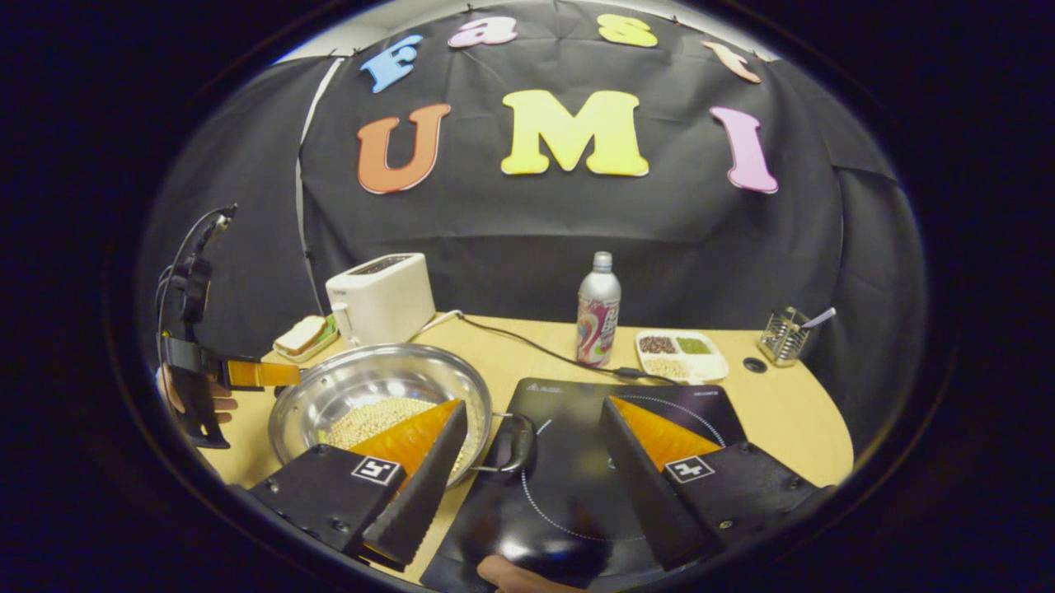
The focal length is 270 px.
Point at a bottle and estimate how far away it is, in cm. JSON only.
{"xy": [597, 309], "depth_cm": 38.4}
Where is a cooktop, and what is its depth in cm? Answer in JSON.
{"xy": [577, 486], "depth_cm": 17.2}
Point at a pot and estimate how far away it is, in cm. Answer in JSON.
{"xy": [372, 356], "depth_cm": 31.7}
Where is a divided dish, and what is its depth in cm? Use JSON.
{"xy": [680, 354], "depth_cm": 41.3}
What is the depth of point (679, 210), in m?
0.539
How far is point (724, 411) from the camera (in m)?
0.225
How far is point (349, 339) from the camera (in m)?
0.395
